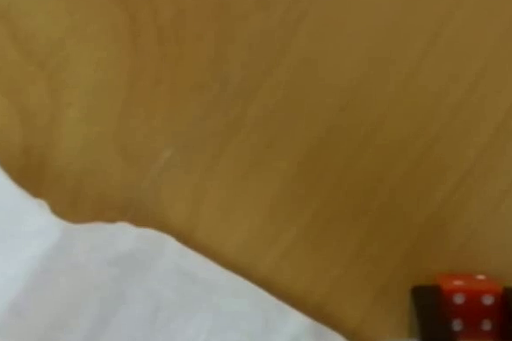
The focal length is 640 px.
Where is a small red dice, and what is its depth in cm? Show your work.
Location: (474, 311)
Edges: (470, 275), (472, 340)
Size in pixels = sqrt((472 - 470)^2 + (340 - 275)^2) = 65 px
Actual size: about 1.7 cm
Depth = focal length * actual size / size in pixels = 640 * 1.7 / 65 = 16.7 cm
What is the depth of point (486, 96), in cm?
16.9
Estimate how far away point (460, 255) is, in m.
0.177
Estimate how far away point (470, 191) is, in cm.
17.4
